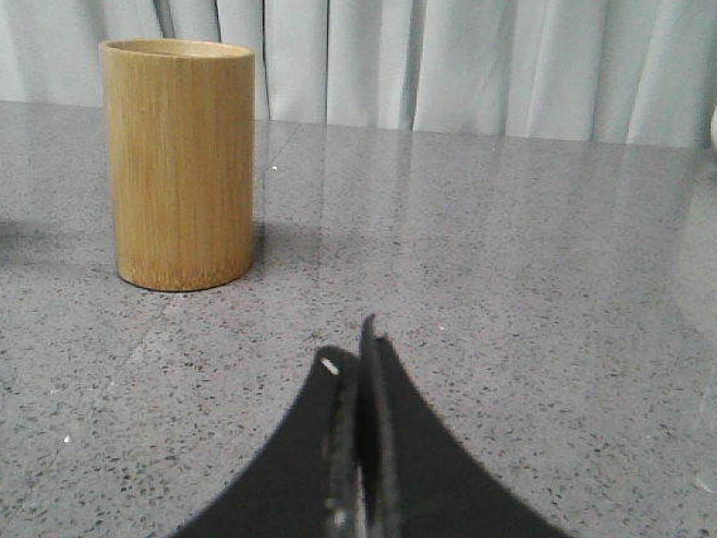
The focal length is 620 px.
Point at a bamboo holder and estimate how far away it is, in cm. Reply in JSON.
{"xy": [178, 96], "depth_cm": 31.2}
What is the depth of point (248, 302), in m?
0.344
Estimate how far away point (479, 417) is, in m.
0.262
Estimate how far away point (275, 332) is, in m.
0.316
